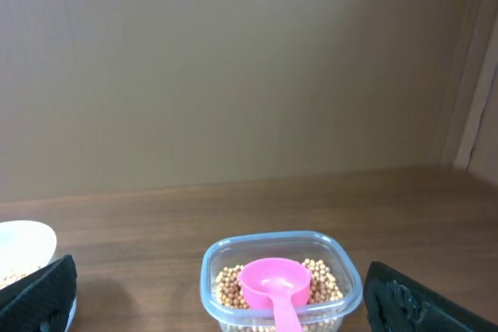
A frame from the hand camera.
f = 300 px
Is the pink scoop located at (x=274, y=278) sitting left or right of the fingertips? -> right
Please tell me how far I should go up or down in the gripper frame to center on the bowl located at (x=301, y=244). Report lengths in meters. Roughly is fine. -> down by 0.17 meters
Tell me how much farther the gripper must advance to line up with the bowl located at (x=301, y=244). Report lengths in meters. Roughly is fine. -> ~0.22 meters
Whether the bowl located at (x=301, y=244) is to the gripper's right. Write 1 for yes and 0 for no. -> 1
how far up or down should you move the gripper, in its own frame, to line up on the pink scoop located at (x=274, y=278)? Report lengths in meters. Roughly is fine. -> down by 0.19 meters
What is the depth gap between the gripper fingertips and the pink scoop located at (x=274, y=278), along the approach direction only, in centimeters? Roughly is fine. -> ~19 centimeters
